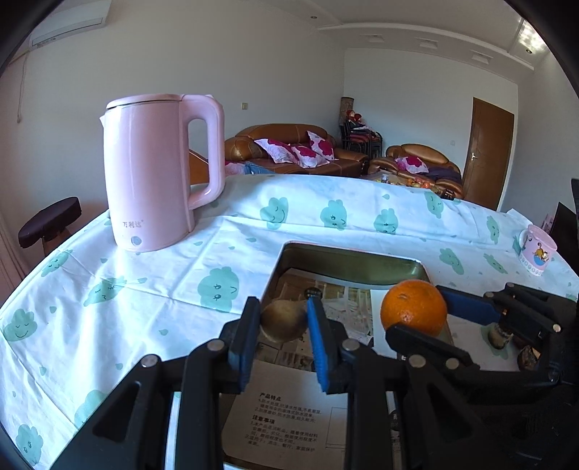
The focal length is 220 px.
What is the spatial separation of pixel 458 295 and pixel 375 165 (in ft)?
11.06

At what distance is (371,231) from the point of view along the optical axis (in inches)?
13.38

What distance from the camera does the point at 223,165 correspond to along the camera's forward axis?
0.29m

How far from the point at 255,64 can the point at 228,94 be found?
0.61 meters

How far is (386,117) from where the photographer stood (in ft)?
10.77

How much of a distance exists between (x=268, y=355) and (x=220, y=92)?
2.61m

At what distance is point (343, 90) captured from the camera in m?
3.55

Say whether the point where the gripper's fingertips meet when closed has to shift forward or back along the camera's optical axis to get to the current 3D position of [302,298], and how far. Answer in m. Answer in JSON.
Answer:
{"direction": "forward", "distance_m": 0.087}

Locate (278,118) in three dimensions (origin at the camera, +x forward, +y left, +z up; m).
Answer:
(2.708, 0.067, 1.802)

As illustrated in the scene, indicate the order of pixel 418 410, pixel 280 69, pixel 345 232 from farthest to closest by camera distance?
1. pixel 280 69
2. pixel 345 232
3. pixel 418 410

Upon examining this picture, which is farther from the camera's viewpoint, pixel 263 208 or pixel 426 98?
pixel 426 98

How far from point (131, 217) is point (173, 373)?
26.2cm

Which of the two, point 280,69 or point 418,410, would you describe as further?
point 280,69

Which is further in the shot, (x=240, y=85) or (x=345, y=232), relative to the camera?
(x=240, y=85)

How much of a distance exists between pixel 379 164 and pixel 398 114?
1.38m

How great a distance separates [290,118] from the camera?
9.385ft

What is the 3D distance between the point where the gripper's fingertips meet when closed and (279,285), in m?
0.10

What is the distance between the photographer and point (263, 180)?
0.37 metres

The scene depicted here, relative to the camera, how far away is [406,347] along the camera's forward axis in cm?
9.9

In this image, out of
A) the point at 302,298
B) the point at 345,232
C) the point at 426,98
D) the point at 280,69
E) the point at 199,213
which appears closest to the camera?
the point at 302,298

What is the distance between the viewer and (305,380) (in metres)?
0.14

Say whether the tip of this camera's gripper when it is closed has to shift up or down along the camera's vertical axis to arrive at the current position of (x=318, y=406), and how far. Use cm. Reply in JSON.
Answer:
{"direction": "down", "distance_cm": 7.7}

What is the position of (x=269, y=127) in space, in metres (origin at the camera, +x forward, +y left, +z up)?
(2.429, 0.170, 1.466)

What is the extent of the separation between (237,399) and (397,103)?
452.6 centimetres

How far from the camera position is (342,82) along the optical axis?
11.177 ft

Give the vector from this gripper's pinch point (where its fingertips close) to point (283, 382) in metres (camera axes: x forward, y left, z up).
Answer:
(0.011, 0.000, -0.065)

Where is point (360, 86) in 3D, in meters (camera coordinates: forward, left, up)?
(3.295, -1.507, 3.161)
